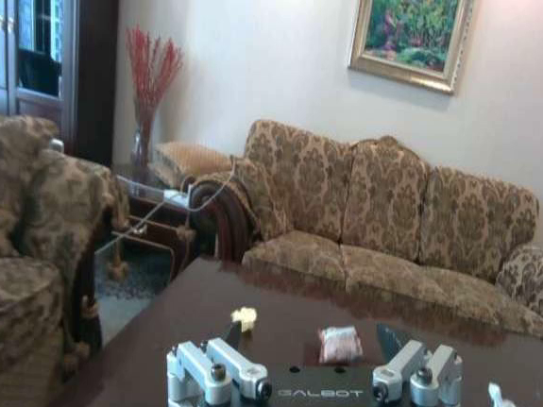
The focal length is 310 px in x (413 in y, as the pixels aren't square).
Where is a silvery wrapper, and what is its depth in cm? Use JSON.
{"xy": [338, 345], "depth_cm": 73.2}
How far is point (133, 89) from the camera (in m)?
2.244
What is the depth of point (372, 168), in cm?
212.9
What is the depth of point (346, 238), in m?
2.088
